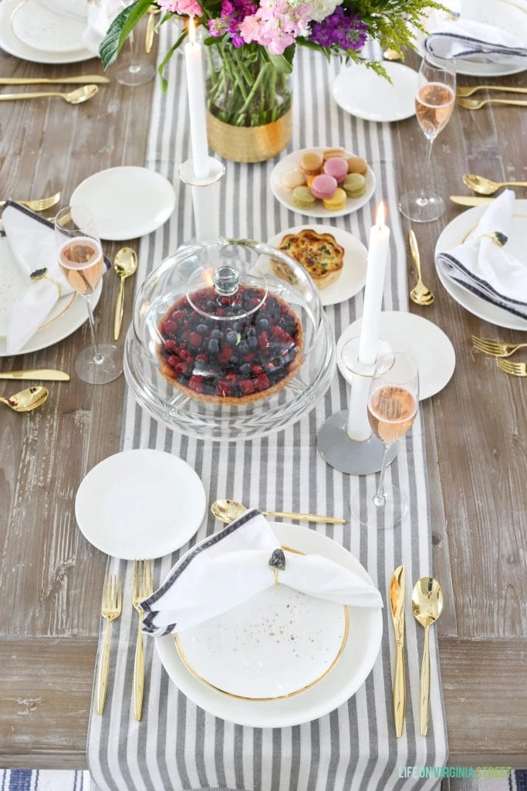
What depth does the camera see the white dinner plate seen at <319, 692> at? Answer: 142 cm.
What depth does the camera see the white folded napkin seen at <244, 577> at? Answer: 145 cm.
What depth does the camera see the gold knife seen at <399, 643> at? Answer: 148 cm.
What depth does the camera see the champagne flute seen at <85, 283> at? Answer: 168 cm.
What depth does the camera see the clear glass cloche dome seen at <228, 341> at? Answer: 159 cm.
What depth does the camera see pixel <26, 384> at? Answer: 173 cm.
